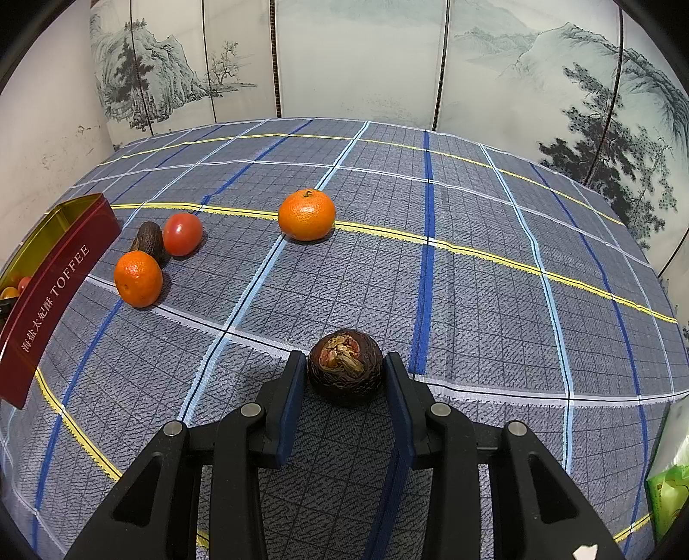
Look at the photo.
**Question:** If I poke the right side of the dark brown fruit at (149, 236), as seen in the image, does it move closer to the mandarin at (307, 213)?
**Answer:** No

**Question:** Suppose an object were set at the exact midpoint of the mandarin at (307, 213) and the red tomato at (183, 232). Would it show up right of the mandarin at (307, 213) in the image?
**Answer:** No

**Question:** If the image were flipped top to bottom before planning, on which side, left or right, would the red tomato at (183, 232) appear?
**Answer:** Left

